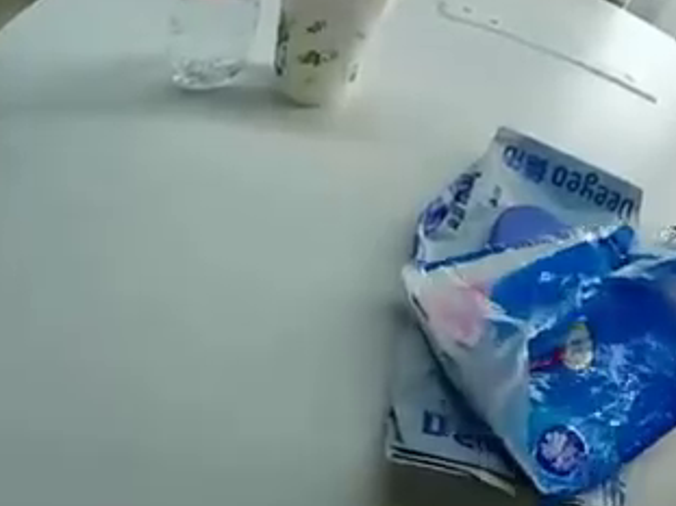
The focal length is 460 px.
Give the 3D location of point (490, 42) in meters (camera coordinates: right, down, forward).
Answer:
(0.133, -0.215, 0.407)

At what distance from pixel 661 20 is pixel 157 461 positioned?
374.0 centimetres

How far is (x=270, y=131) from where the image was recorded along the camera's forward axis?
0.251m

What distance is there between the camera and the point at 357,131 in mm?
263

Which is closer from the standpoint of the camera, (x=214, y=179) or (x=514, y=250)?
(x=514, y=250)

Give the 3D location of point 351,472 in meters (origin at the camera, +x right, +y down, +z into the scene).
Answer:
(0.001, 0.073, 0.144)

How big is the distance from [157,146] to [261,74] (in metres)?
0.093

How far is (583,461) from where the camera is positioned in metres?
0.129

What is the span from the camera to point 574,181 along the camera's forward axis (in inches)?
9.58

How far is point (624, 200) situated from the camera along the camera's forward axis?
0.239m

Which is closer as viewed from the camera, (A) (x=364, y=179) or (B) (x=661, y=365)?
(B) (x=661, y=365)

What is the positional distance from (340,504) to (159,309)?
0.100 meters

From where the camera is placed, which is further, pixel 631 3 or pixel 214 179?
pixel 631 3

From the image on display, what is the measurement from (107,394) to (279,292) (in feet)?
0.265

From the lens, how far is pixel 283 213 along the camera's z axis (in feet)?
0.700

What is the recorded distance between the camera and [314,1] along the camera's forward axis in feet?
0.704

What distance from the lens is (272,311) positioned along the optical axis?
180 mm
